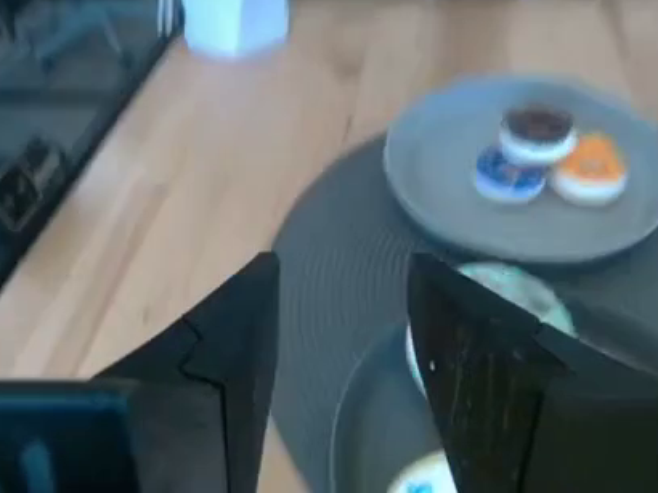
Input: Left or right of the gripper: the small donuts at column 535, row 124?
Output: Relative to my fingers, the small donuts at column 535, row 124 are on my right.
Input: Left or right of the gripper: the grey plate at column 618, row 212?
Output: Relative to my fingers, the grey plate at column 618, row 212 is on my right.
Input: What's the depth to the small donuts at column 535, row 124 (cm)?
Output: The small donuts at column 535, row 124 sit 36.4 centimeters from the camera.
Input: Along the gripper's forward direction, how far do the fingertips have left to the grey plate at column 618, row 212 (cm)?
Output: The fingertips would draw level with the grey plate at column 618, row 212 after a forward move of 22.2 centimeters.
